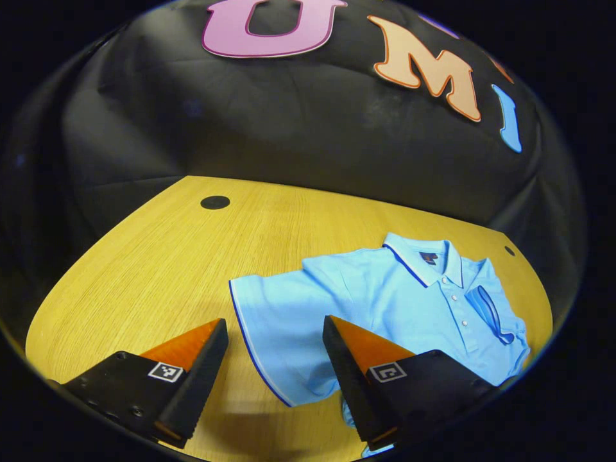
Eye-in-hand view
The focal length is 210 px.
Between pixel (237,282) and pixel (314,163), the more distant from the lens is pixel (314,163).
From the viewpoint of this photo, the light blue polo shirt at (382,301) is 21.3 centimetres away.
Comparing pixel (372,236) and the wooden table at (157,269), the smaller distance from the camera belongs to the wooden table at (157,269).
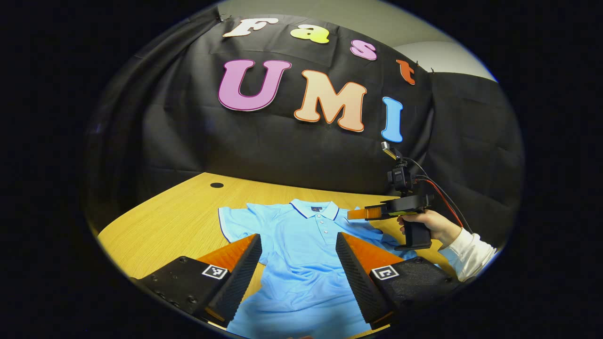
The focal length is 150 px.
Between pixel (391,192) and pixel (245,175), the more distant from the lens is pixel (391,192).
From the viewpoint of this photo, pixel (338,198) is 61.5 centimetres away.
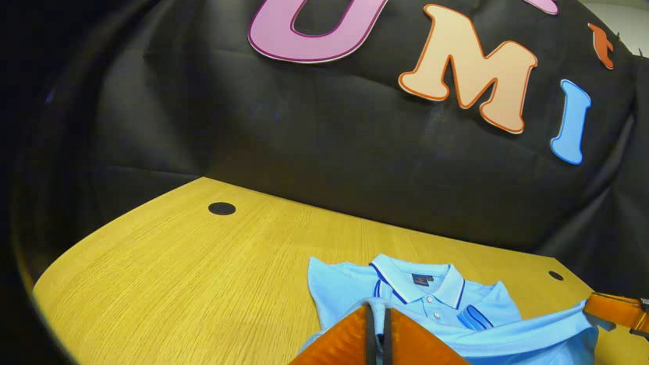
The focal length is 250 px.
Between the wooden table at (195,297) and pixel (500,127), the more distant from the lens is pixel (500,127).
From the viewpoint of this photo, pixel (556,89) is 39.7 centimetres away.
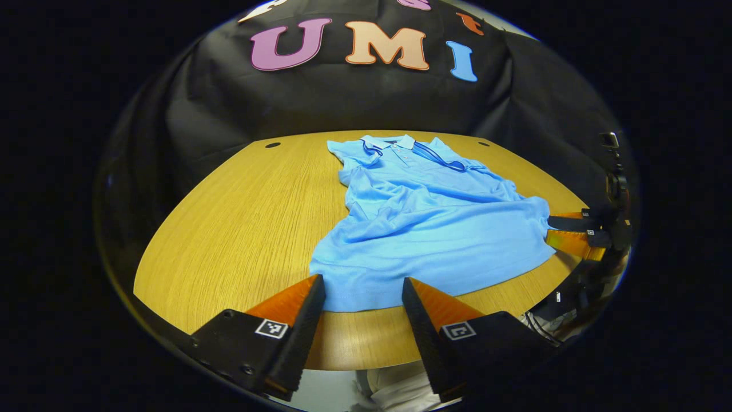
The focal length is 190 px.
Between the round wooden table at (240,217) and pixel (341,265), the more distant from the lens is the round wooden table at (240,217).
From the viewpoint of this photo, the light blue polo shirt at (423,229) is 20.1 centimetres away.
